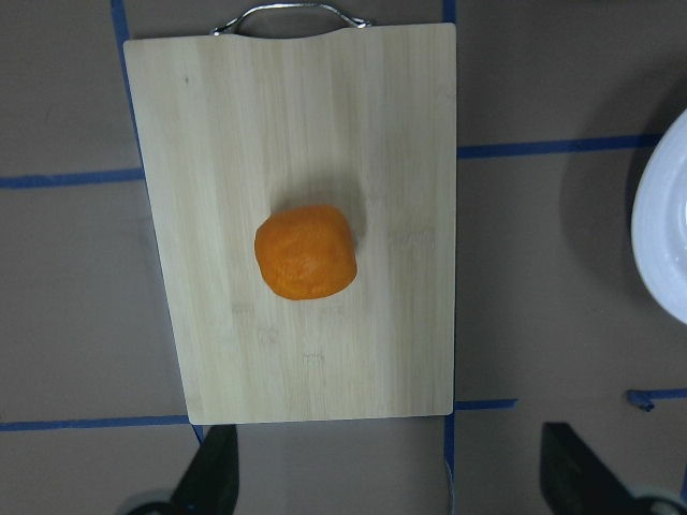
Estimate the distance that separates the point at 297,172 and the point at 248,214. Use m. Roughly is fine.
0.05
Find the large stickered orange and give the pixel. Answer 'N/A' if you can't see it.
N/A
